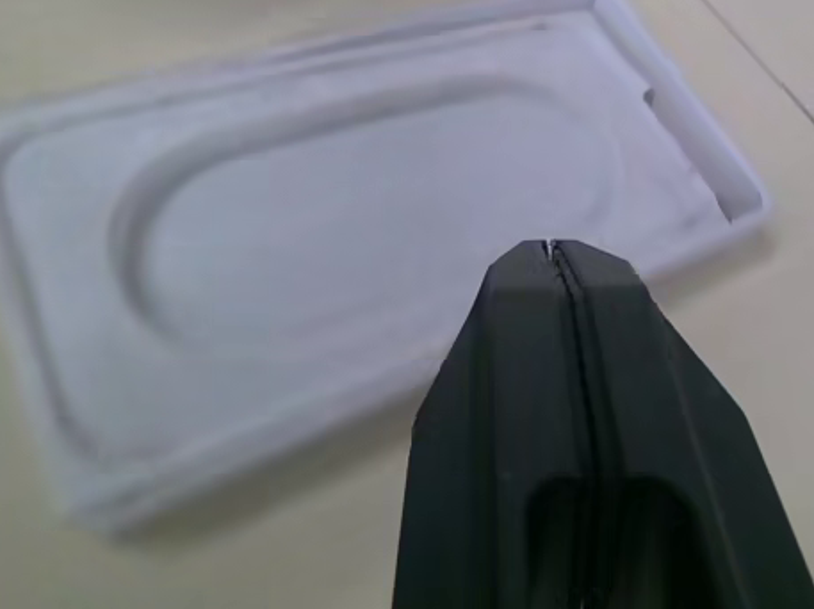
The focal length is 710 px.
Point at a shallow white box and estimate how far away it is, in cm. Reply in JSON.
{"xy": [241, 251], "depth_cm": 16.7}
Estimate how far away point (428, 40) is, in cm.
21.7
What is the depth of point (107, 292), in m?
0.154
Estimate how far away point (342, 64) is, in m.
0.204
